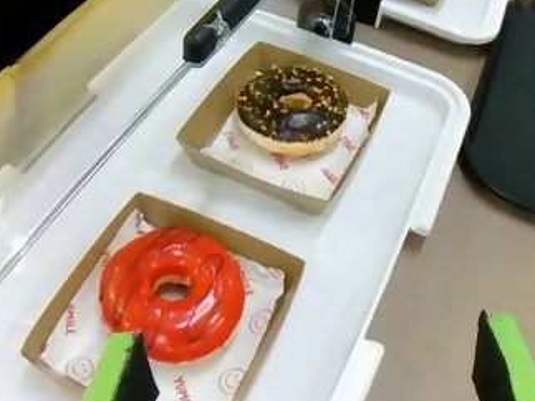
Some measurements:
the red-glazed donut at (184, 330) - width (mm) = 90
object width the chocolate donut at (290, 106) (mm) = 88
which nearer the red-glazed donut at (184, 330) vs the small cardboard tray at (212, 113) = red-glazed donut
